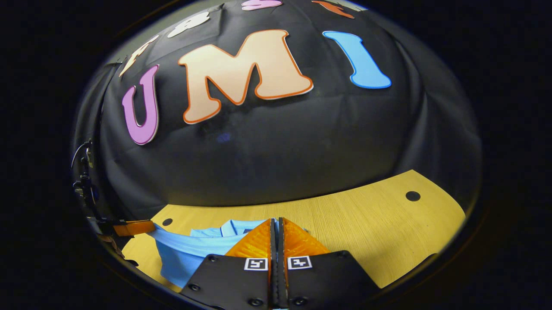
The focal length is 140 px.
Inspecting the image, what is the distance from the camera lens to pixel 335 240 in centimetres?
23.1

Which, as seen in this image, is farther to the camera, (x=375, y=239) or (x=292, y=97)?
(x=292, y=97)

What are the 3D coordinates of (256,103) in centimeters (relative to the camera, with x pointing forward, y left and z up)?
(31.0, 4.8, 15.0)

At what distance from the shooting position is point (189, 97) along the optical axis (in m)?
0.289

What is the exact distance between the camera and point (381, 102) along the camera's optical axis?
29.7cm

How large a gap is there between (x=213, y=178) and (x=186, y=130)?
185 millimetres

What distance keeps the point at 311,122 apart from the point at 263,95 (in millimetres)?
140

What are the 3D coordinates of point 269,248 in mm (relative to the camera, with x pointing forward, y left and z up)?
(80, 5, -74)

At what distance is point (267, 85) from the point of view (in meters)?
0.294

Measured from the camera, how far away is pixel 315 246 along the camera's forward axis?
0.079 metres

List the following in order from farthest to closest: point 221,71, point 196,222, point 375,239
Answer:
point 196,222, point 221,71, point 375,239

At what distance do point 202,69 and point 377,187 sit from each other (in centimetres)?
67.5

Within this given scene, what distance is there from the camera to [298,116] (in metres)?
0.321

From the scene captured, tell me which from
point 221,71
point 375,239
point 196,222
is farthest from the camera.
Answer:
point 196,222

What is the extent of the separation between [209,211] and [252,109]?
0.418m

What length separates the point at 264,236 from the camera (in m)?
0.098

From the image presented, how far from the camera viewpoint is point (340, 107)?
1.018ft

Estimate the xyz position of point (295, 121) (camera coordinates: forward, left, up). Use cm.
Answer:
(32.6, -4.5, 10.3)

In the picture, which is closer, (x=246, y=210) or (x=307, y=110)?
(x=307, y=110)

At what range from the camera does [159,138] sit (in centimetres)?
31.5

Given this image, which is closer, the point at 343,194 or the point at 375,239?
the point at 375,239

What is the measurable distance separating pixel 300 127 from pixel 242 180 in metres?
0.235

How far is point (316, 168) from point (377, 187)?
233 millimetres
